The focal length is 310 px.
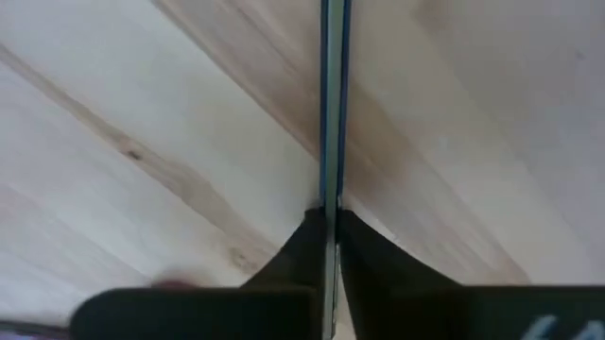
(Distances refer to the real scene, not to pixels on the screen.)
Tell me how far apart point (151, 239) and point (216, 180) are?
38mm

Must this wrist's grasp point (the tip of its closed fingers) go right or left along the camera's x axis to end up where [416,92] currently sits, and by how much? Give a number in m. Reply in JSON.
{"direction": "right", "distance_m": 0.019}

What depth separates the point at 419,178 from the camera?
9.0 centimetres

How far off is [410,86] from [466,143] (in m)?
0.023

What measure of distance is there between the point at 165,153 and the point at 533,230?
0.384ft

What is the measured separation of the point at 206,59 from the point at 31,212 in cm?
9.2

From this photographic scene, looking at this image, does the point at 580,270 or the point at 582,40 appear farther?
the point at 580,270

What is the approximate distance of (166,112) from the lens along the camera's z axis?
0.088 metres

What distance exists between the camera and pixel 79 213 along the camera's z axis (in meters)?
0.109

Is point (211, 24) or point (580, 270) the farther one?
point (580, 270)

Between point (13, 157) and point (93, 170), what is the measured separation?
2.7 cm

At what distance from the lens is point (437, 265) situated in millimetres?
105

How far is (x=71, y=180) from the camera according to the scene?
102 millimetres

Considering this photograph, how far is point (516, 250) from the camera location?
99 millimetres

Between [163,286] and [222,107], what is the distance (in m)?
0.083

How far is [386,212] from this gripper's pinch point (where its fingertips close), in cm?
2.1

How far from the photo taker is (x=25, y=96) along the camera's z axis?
89 mm

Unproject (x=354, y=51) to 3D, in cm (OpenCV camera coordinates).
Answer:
(1.2, -3.0, 7.6)

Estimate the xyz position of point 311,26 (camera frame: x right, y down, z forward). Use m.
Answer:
(0.002, -0.035, 0.074)

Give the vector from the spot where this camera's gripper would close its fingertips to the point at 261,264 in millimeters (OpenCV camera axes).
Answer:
(-26, 15, 2)

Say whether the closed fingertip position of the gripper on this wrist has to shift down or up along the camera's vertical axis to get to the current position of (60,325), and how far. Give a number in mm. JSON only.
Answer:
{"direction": "down", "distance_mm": 52}

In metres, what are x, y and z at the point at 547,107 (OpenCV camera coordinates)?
(0.062, -0.017, 0.077)

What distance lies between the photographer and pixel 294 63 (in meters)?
0.078

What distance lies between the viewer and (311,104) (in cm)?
8.3

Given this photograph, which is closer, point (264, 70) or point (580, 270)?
point (264, 70)
